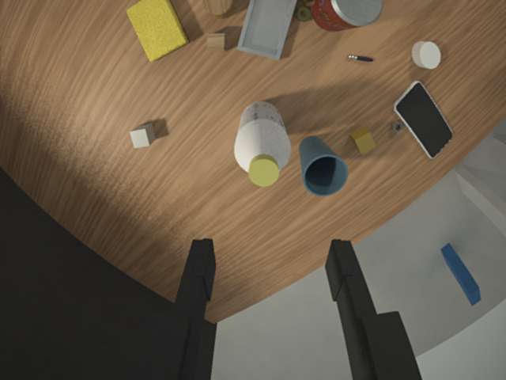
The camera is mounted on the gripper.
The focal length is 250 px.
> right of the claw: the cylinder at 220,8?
No.
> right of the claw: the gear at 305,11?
Yes.
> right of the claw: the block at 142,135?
No.
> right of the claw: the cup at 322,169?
Yes.
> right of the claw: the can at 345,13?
Yes.
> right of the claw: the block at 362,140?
Yes.
